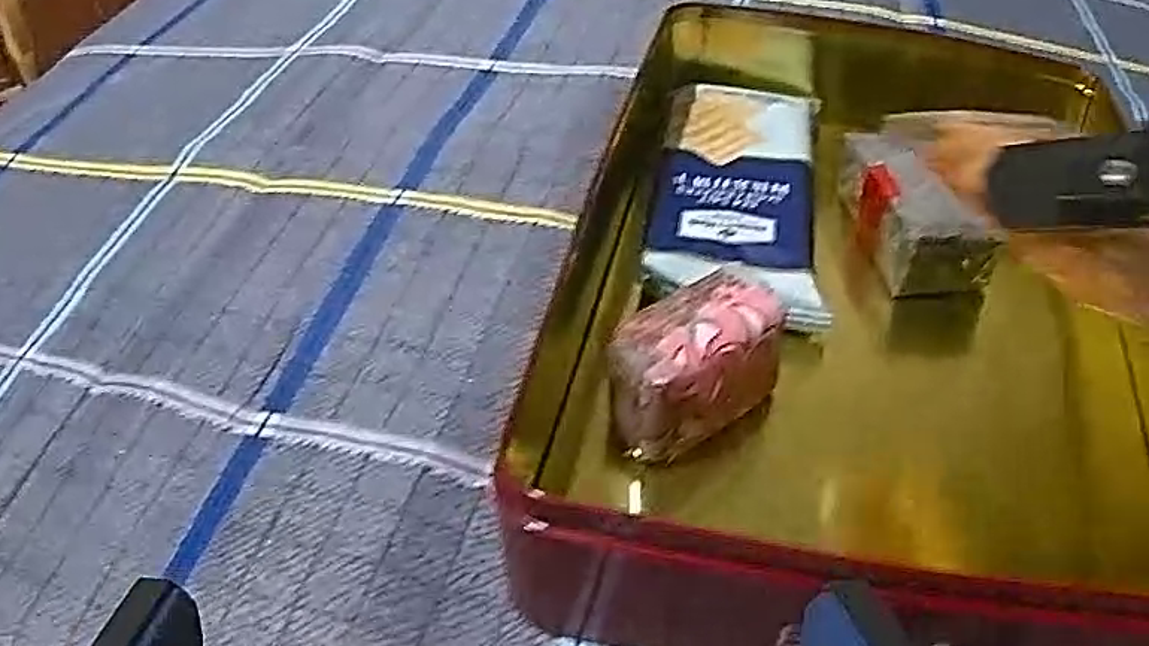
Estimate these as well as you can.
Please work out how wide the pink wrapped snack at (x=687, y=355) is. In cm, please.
5.3 cm
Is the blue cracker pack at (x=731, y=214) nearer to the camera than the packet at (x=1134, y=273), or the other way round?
The packet
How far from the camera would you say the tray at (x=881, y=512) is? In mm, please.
221 mm
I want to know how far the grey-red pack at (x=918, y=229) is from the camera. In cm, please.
25.9 cm
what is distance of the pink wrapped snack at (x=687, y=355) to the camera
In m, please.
0.220 m
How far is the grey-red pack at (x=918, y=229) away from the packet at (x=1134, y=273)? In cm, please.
9.6 cm
